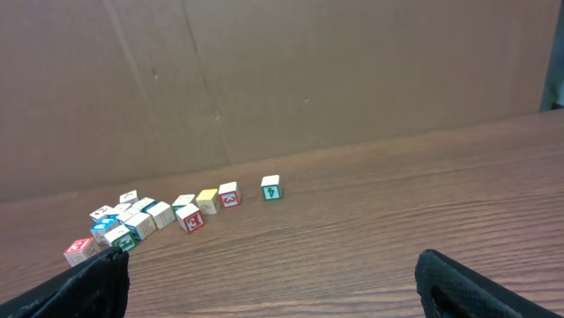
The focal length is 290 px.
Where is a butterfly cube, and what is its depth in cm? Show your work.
Pixel: (189, 215)
Edge pixels: (180, 224), (201, 211)
Size in the image = √((201 − 180)² + (224 − 211)²) = 25 px
True size ≈ 3.6 cm
Distance from the camera = focal length × true size ÷ size in the image = 290 × 3.6 ÷ 25 = 41.8 cm
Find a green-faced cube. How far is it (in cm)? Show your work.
Pixel: (270, 189)
Edge pixels: (269, 175), (273, 200)
Size in the image = √((273 − 269)² + (200 − 175)²) = 25 px
True size ≈ 4.1 cm
Distance from the camera = focal length × true size ÷ size in the image = 290 × 4.1 ÷ 25 = 47.6 cm
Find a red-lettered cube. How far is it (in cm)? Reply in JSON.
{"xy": [85, 247], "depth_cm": 41.2}
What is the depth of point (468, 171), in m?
0.443
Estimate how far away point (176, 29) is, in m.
0.537
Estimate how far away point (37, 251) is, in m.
0.481
